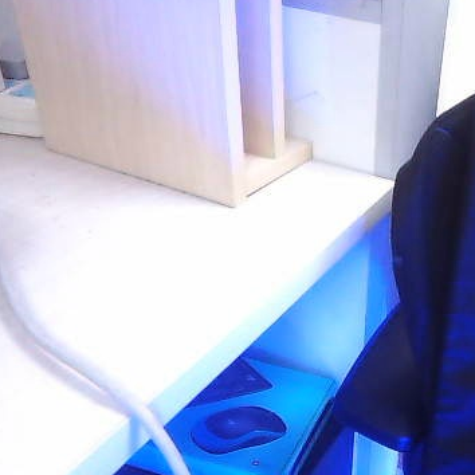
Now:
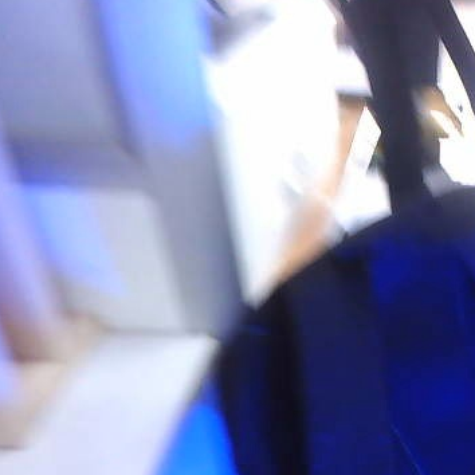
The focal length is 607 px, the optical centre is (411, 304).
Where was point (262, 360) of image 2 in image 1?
[442, 160]
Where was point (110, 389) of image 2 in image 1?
[304, 194]
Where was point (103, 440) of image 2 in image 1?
[292, 222]
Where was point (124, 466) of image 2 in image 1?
[304, 240]
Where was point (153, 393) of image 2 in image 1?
[337, 205]
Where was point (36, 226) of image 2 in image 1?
[284, 46]
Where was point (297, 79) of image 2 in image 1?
out of view
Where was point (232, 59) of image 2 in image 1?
out of view
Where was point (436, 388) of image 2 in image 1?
out of view
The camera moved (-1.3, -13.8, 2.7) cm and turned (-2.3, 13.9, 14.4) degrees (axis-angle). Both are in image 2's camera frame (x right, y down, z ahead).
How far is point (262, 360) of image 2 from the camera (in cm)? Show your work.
Same point in image 1: (442, 160)
Lens distortion: small
Corrected for the turn = (442, 160) rotated by (2.3, -13.9, -14.4) degrees = (253, 146)
Disparity in y = 146 - 360 = -214 px
Pixels from centre = 146 - 304 = -158 px
Depth = (focal length × move down - pixels from centre × move ahead) / disparity = (607 × (-13.8) - (-158) × 2.7) / (-214) = (-8376.6 - (-426.6)) / (-214) = -7950 / (-214) = 37.1 cm
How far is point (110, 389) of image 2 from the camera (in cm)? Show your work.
Same point in image 1: (304, 194)
Lens distortion: small
Corrected for the turn = (304, 194) rotated by (2.3, -13.9, -14.4) degrees = (112, 211)
Disparity in y = 211 - 389 = -178 px
Pixels from centre = 211 - 304 = -93 px
Depth = (focal length × move down - pixels from centre × move ahead) / disparity = (607 × (-13.8) - (-93) × 2.7) / (-178) = (-8376.6 - (-251.1)) / (-178) = -8125.5 / (-178) = 45.6 cm
